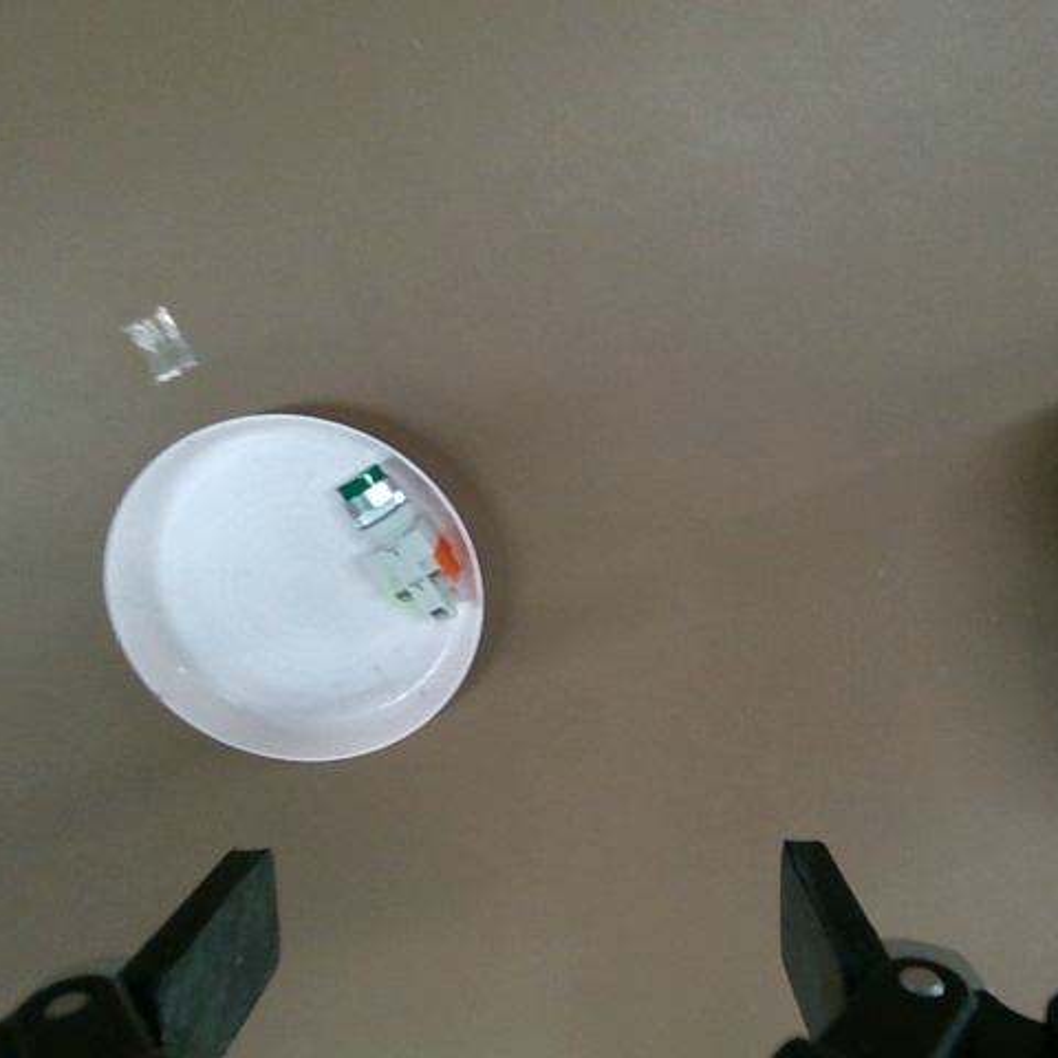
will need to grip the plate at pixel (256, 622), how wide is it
Roughly 186 mm.

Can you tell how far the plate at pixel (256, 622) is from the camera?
The camera is 443 mm from the plate at pixel (256, 622).

